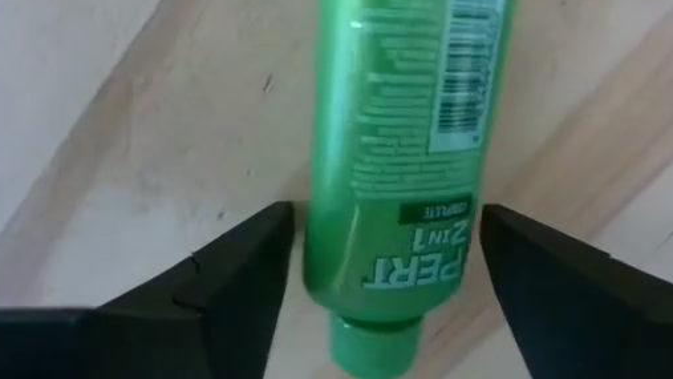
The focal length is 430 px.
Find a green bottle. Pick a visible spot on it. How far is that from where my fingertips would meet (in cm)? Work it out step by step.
Where the fingertips would meet: at (387, 220), depth: about 11.0 cm
Green bottle: at (413, 113), depth: about 7.9 cm
Ahead = object depth - fingertip depth = 7.9 - 11.0 = -3.1 cm
Right of the fingertips: about 0.2 cm
Down from the fingertips: about -2.5 cm
Total distance = sqrt(ahead^2 + right^2 + down^2) = sqrt((-3.1)^2 + 0.2^2 + (-2.5)^2) = 4.0 cm
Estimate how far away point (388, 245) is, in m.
0.086
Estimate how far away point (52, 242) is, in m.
0.103
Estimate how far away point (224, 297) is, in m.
0.064
